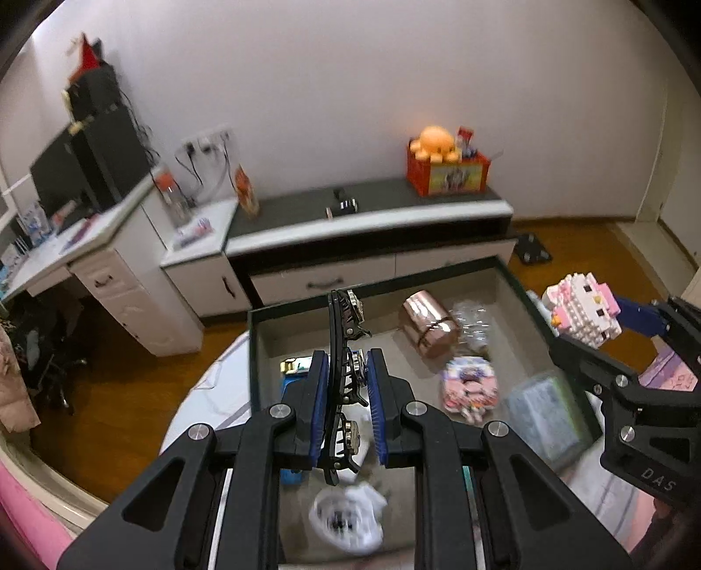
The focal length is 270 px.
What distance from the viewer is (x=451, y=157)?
89.9 centimetres

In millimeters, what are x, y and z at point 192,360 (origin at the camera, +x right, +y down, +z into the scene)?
(-709, 334, 1095)

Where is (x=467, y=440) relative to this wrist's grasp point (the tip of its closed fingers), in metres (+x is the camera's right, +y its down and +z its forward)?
(0.038, 0.012, -0.063)

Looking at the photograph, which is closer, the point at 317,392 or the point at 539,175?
the point at 317,392

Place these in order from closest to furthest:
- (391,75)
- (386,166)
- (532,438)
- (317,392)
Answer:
(317,392) < (532,438) < (391,75) < (386,166)

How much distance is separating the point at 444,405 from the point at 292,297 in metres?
0.980

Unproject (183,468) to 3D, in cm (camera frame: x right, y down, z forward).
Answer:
(-4.5, 5.0, 5.3)

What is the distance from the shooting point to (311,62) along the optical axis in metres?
0.752

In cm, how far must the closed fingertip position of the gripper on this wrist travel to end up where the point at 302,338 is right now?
15.6

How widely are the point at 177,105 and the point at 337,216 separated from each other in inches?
33.33

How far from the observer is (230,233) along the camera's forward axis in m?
0.999

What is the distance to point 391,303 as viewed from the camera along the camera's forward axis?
0.276 m

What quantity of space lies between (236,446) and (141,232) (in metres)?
1.051

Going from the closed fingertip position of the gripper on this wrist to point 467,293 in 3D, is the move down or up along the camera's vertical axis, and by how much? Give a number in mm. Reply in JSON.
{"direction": "up", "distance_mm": 29}

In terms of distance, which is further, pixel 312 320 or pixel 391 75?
pixel 391 75

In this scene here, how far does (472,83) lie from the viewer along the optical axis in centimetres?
83.3

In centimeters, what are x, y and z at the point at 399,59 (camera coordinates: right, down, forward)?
(22.0, -90.7, 76.4)

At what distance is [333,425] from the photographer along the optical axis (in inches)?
3.93

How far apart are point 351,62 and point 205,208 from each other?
892 mm

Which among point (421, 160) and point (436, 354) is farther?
point (421, 160)

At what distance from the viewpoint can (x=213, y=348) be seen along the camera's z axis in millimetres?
1133

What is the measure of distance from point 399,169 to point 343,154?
0.272m

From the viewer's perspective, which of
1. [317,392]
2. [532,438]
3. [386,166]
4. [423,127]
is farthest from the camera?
[386,166]

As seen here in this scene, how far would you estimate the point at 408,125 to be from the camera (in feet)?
3.259

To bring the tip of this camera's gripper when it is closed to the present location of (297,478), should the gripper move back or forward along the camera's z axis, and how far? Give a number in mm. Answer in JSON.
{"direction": "forward", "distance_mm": 54}

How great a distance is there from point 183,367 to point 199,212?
721 mm

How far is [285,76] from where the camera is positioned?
2.557 feet
